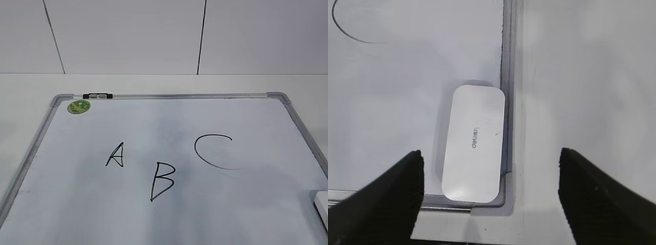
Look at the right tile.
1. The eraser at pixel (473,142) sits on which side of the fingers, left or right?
left
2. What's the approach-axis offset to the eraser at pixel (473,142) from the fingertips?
0.139 m
